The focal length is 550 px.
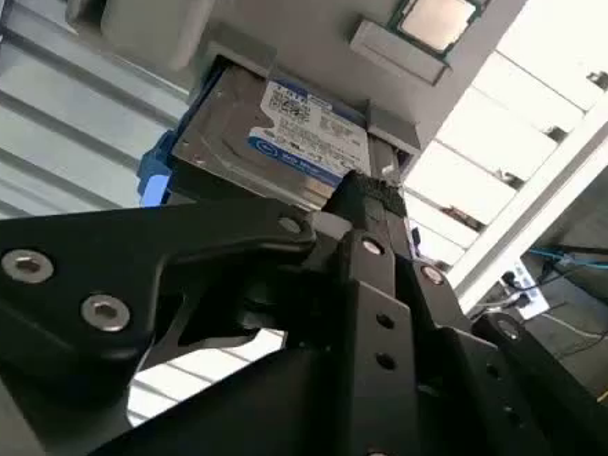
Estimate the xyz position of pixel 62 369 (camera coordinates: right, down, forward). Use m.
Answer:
(-0.030, 0.018, 0.069)

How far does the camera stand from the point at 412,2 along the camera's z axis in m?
0.29

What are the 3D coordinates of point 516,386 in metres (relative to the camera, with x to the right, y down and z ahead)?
(0.036, 0.027, 0.091)

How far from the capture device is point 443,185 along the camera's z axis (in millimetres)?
363

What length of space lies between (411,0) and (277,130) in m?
0.11

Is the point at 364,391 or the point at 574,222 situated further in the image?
the point at 574,222

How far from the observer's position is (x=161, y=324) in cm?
10.1

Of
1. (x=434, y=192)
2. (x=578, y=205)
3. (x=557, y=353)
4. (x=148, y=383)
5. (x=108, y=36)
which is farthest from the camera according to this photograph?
(x=557, y=353)

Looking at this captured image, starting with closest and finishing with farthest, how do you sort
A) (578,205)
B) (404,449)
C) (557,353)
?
(404,449), (578,205), (557,353)

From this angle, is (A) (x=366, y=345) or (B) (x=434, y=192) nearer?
(A) (x=366, y=345)

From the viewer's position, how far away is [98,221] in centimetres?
9.0

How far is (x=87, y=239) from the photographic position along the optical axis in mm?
85

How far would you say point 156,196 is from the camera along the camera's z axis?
190 millimetres

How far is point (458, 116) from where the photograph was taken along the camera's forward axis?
0.34 meters

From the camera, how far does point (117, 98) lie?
347 mm

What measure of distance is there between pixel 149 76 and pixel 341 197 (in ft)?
0.72

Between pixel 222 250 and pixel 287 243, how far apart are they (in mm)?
16

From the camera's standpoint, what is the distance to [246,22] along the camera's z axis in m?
0.31

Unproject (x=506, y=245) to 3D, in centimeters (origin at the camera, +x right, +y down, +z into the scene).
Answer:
(14.6, 1.3, 38.6)

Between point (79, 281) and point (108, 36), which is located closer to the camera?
point (79, 281)

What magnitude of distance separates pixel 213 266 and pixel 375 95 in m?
0.25

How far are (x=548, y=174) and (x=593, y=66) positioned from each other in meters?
0.07

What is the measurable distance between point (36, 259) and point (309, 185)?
148 millimetres
